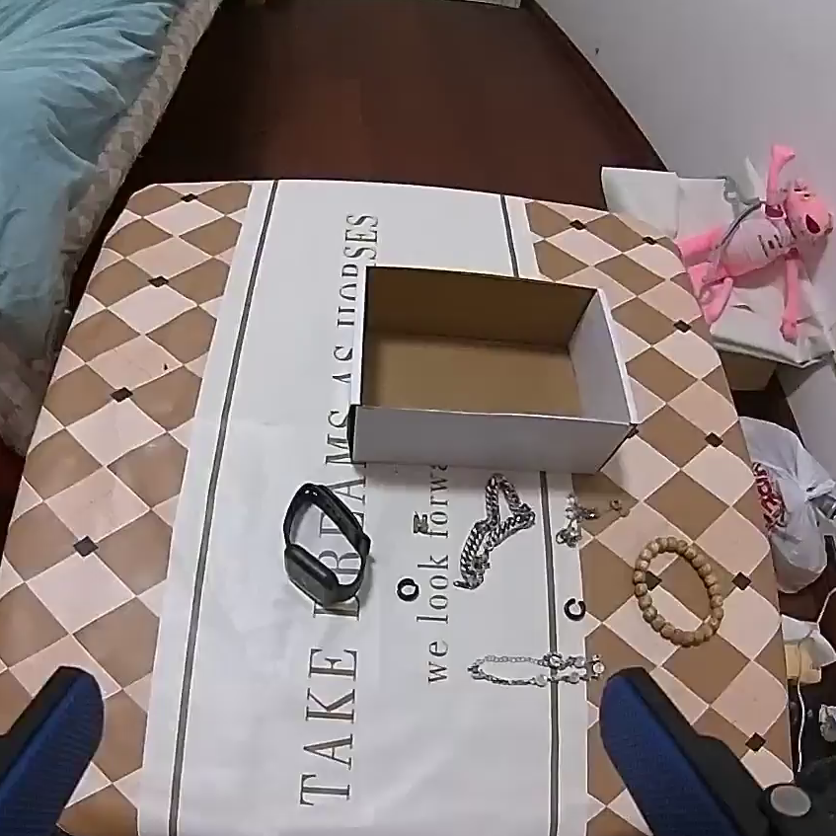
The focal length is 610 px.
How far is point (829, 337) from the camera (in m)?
0.760
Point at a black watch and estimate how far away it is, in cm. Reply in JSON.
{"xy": [306, 570], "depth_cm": 35.7}
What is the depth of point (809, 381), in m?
0.834
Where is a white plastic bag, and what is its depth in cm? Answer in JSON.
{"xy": [799, 498], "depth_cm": 71.1}
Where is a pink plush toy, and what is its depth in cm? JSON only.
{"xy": [795, 222], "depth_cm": 71.6}
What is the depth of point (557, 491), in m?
0.412
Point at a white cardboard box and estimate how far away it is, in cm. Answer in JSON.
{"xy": [471, 369], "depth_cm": 45.1}
